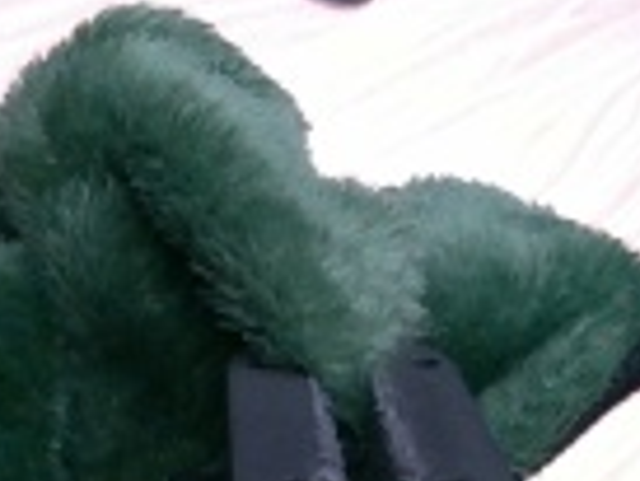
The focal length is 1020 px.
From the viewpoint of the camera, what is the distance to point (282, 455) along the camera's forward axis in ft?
0.274

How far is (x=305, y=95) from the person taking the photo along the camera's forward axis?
51.9cm

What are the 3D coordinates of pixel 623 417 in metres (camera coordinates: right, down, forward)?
(0.129, 0.077, 0.439)

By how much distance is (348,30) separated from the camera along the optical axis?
0.563 metres

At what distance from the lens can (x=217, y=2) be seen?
0.548 meters

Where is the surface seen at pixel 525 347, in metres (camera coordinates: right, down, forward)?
(0.024, 0.013, 0.123)

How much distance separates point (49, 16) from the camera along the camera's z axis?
505 millimetres

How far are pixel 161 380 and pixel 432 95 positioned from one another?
1.496 feet

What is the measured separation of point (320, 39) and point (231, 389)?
0.474 m

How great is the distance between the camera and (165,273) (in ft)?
0.342

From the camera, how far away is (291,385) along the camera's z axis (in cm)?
9.5

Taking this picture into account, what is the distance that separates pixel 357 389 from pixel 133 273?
0.026 m

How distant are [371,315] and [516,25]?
0.535 meters

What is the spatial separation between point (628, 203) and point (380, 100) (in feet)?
0.448

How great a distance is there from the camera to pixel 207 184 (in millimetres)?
100

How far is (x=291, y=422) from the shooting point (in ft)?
0.291

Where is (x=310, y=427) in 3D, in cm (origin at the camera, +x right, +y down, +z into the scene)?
(-0.1, 1.6, 8.8)
